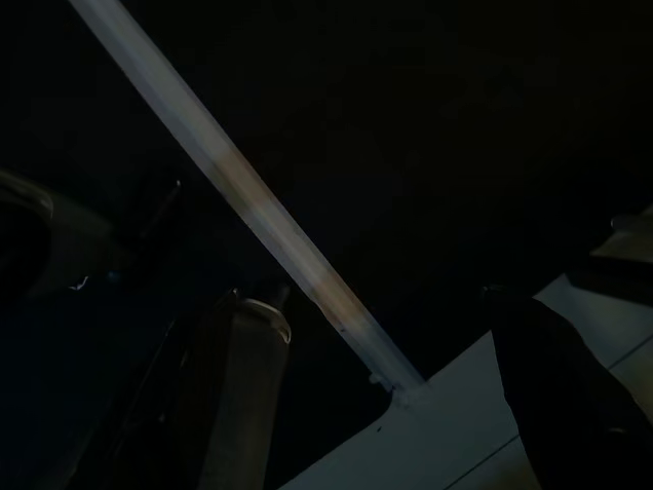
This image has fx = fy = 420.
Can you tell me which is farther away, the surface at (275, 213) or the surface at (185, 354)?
Of the surface at (275, 213) and the surface at (185, 354), the one sitting further away is the surface at (275, 213).
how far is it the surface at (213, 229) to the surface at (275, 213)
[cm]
distance from the surface at (213, 229) to the surface at (275, 213) is roughly 9.4 centimetres
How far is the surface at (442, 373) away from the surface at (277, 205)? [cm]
A string stretched from the surface at (442, 373) to the surface at (277, 205) would measure 36.2 centimetres.
